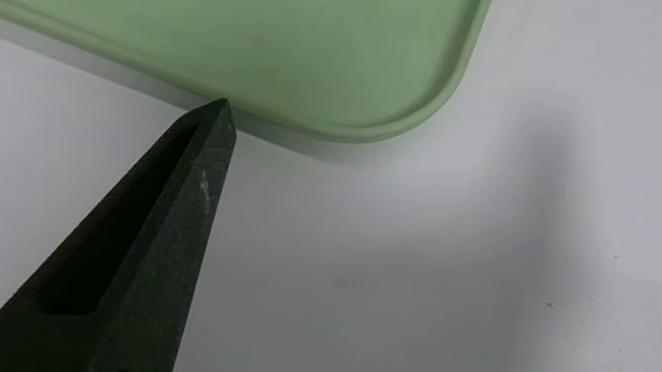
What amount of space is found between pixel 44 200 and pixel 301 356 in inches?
3.28

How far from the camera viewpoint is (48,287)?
0.08 m

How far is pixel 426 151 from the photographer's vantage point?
19.4 centimetres

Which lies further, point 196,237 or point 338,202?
point 338,202

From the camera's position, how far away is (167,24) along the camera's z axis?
203 mm

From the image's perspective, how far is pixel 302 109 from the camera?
0.20 m

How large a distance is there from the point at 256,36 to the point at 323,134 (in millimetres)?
39

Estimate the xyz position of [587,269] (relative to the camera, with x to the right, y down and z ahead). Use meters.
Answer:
(0.076, 0.025, 0.183)

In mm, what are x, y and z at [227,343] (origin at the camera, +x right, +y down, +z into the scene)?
(-27, 42, 180)

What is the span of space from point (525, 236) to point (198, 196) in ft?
0.37

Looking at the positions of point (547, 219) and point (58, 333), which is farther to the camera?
point (547, 219)

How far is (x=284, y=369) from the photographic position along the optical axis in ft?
0.58

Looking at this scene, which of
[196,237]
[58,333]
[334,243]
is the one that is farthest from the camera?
[334,243]

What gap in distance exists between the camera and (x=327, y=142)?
19.4 centimetres

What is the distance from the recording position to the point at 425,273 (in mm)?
184

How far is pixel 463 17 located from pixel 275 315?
109mm

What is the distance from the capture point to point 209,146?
11.1 centimetres

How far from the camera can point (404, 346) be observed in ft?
0.59

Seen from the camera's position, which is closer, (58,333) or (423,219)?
(58,333)

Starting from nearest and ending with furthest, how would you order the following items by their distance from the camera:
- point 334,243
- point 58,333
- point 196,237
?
1. point 58,333
2. point 196,237
3. point 334,243

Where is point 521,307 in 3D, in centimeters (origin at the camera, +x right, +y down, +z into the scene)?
(5.5, 3.5, 18.1)

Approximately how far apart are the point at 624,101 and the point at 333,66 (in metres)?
0.10

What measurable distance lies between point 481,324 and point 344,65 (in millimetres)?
87
